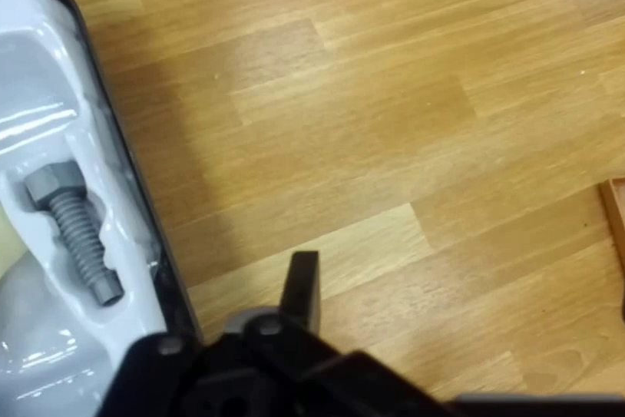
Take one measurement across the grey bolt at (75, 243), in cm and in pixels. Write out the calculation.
Real span ≈ 4.9 cm
Edges: (48, 164), (93, 295)
Span in the image = √((93 - 48)² + (295 - 164)²) = 139 px
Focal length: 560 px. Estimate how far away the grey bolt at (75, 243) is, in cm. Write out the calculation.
Depth = focal length · real span / span in the image = 560 · 4.9 / 139 = 19.7 cm
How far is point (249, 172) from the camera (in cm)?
26.6
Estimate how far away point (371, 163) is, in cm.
27.8
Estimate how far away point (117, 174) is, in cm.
21.2
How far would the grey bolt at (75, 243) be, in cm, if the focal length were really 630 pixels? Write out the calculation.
Depth = focal length · real span / span in the image = 630 · 4.9 / 139 = 22.2 cm
